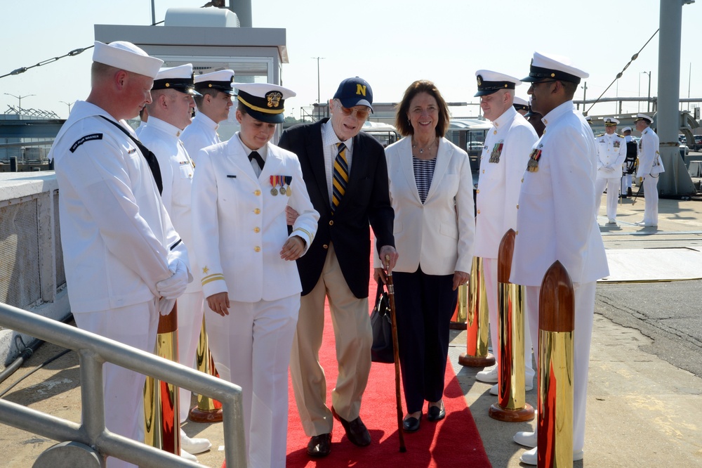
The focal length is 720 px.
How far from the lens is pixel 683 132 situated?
36438 millimetres

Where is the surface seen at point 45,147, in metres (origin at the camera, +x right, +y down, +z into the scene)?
(-20.55, -5.78, 48.41)

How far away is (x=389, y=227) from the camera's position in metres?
4.31

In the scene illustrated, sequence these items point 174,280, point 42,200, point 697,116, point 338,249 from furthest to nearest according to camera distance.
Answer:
point 697,116
point 42,200
point 338,249
point 174,280

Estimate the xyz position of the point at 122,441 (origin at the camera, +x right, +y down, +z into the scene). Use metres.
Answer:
(-0.58, 0.53, 1.84)

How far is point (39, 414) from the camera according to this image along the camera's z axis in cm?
182

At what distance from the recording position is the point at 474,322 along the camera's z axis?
19.7ft

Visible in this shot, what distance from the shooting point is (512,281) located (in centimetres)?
414

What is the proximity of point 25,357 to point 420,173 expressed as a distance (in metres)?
3.69

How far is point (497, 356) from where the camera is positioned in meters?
4.91

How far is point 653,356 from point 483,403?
1933mm

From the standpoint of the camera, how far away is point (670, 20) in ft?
62.8

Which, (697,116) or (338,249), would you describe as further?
(697,116)

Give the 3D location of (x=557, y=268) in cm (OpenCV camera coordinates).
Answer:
(92, 16, 323)

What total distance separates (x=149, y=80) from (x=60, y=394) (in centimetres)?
317

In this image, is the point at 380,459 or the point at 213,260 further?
the point at 380,459

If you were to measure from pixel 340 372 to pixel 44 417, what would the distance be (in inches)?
104

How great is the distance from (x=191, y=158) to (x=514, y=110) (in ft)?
8.03

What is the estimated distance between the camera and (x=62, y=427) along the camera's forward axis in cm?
183

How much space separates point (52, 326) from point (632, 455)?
11.2 ft

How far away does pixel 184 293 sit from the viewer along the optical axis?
436 cm

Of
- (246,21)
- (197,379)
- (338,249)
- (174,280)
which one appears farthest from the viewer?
(246,21)

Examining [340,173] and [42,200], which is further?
[42,200]
